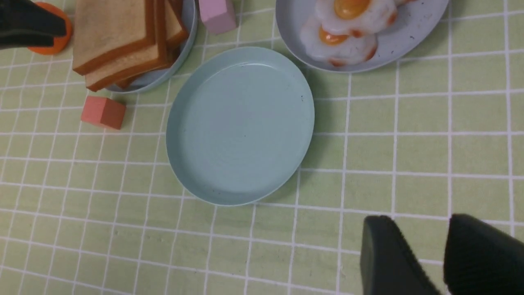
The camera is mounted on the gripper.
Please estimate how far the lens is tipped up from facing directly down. around 27°
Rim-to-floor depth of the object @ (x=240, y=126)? around 0.6in
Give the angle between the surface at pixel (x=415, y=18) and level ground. around 3°
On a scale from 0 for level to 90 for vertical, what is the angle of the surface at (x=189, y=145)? around 6°
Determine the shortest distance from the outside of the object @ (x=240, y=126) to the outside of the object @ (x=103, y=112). around 3.3in
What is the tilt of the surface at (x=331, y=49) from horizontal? around 2°
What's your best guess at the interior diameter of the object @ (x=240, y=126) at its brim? around 6.8in
